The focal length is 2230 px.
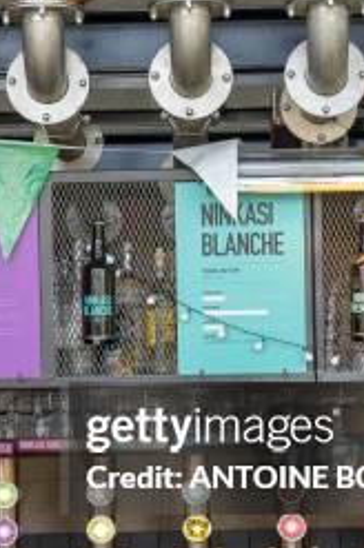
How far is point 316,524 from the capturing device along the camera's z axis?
24.3 ft

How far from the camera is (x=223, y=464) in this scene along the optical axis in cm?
589

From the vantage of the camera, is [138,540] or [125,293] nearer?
[125,293]

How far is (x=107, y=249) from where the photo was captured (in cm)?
560

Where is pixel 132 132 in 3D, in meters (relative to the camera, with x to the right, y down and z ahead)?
(-0.15, -0.41, 6.50)

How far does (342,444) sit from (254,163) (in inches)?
32.9

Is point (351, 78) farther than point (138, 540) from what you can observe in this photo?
No

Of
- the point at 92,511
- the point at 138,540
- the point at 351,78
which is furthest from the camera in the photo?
the point at 138,540

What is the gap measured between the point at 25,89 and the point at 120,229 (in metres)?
0.67

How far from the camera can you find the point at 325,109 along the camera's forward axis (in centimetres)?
505

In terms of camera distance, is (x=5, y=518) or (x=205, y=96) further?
(x=5, y=518)

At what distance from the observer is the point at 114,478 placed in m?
5.90

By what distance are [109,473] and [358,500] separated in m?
0.71

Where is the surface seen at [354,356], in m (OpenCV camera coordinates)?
(0.44, 0.21, 5.70)

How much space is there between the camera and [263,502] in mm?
6045

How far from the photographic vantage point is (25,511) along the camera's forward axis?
24.7ft

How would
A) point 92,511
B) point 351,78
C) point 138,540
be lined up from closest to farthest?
point 351,78
point 92,511
point 138,540

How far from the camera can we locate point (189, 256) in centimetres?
564

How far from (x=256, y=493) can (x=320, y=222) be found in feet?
2.66

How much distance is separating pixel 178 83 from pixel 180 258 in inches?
28.7

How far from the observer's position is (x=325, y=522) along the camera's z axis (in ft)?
24.1

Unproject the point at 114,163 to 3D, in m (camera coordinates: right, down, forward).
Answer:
(-0.18, -0.29, 5.84)

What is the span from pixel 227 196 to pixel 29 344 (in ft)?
2.07
